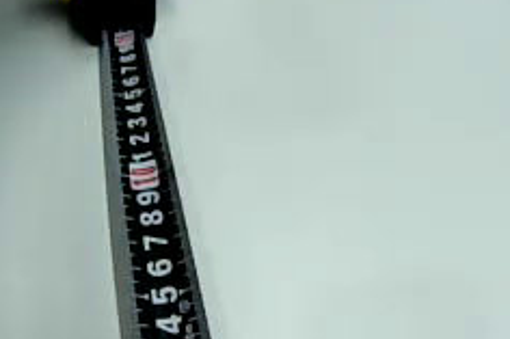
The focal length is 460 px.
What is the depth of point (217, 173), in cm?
18.5
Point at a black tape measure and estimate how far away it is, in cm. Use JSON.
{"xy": [167, 333], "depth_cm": 13.5}
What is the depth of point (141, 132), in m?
0.19
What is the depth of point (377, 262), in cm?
16.0
